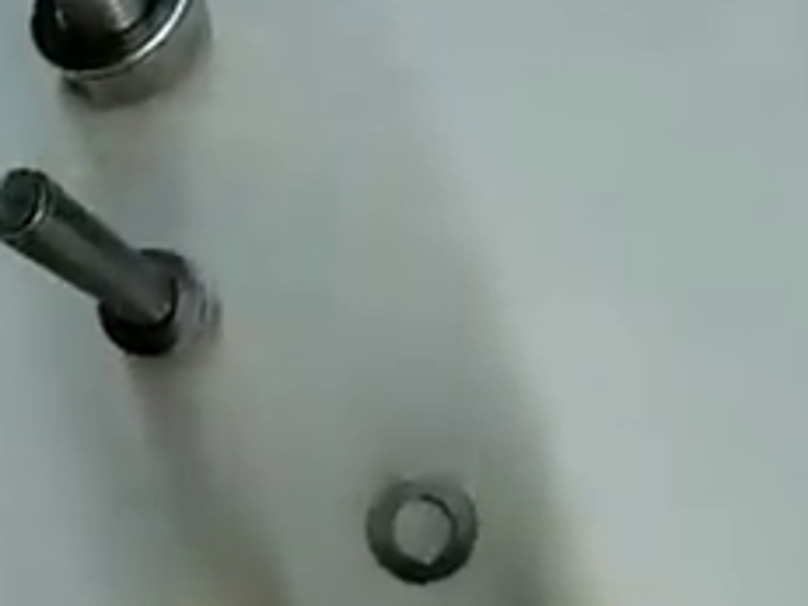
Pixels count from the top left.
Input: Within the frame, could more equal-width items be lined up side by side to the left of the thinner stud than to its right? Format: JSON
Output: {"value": "no"}
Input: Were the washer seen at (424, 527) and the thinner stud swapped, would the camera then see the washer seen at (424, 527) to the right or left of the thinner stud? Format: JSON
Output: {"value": "left"}
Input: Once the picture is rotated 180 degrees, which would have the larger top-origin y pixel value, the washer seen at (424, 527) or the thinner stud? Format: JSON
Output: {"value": "the thinner stud"}
